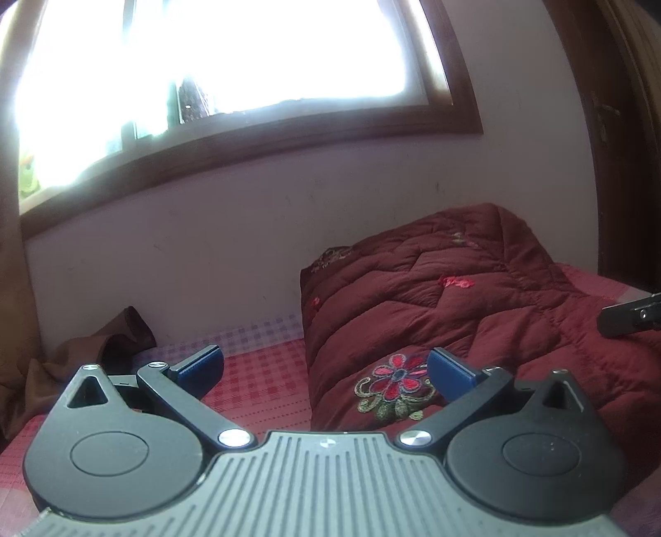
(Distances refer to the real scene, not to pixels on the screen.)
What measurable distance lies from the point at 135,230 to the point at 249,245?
0.789ft

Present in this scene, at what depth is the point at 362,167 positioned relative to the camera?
1.862ft

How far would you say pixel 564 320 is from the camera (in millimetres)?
171

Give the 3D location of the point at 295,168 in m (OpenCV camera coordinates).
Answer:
(-0.061, -0.208, 0.555)

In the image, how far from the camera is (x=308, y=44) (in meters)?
0.53

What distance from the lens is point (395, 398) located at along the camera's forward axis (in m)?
0.17

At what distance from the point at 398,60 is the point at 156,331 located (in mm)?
793

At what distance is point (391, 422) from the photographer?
6.08 inches

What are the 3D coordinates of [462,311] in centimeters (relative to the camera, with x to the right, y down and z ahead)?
(9.7, 2.3, 20.8)

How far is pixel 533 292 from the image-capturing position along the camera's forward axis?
0.22 metres

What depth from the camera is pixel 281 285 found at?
596 millimetres

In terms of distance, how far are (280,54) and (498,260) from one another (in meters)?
0.59

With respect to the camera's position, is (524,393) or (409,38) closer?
(524,393)

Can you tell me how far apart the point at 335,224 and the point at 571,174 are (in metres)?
0.70

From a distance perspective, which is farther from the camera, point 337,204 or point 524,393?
point 337,204

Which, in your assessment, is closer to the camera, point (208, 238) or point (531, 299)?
point (531, 299)

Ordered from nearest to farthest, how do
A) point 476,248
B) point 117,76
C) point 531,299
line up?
point 531,299
point 476,248
point 117,76

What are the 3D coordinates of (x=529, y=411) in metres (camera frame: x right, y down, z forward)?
(0.053, 0.035, 0.063)

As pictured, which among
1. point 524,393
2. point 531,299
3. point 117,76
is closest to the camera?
point 524,393

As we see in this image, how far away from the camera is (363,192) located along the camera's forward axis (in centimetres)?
57.8

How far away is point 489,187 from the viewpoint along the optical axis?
1.966 feet

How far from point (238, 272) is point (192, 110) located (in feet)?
1.18

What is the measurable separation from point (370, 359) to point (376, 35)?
698 mm
